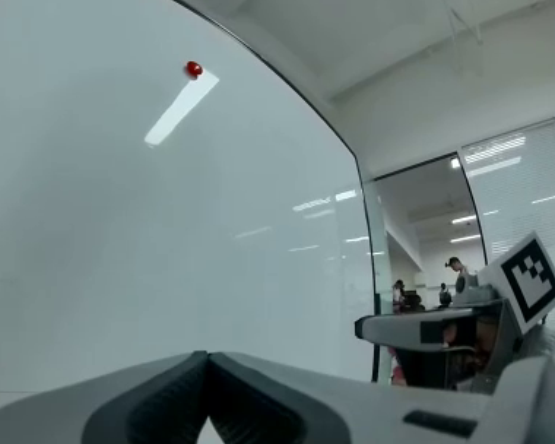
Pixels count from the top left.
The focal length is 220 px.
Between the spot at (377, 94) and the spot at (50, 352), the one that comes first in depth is the spot at (50, 352).
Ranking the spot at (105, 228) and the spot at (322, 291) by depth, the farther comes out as the spot at (322, 291).
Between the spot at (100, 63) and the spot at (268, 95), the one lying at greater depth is the spot at (268, 95).
